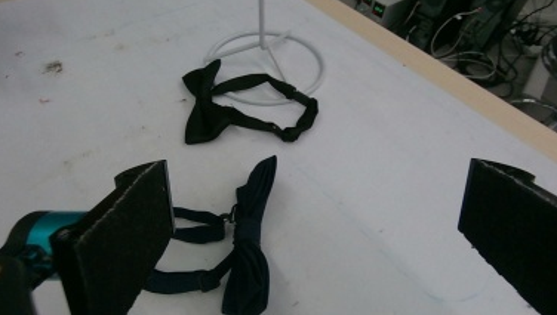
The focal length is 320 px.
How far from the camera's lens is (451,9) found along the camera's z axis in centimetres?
138.2

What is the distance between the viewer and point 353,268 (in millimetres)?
234

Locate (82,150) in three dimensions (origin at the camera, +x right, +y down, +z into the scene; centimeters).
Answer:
(-17.5, -0.7, 28.8)

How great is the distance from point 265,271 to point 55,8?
0.458 meters

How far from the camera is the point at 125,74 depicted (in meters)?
0.354

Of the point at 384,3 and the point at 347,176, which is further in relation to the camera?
the point at 384,3

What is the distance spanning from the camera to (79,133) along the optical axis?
0.981 feet

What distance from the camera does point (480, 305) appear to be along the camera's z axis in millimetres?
222

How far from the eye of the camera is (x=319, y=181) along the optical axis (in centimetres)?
28.0

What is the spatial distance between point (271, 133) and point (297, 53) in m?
0.135

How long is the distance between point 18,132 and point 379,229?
333 millimetres

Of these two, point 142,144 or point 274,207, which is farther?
point 142,144

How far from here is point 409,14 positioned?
146.4 cm

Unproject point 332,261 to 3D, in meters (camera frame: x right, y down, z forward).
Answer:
(0.040, 0.077, 0.237)

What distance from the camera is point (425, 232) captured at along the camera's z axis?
25.4 cm

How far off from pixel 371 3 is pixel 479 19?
1.616ft

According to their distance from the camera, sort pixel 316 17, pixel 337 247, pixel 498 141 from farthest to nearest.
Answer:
pixel 316 17
pixel 498 141
pixel 337 247

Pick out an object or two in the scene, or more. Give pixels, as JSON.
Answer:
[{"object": "white wire stand", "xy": [294, 46]}]
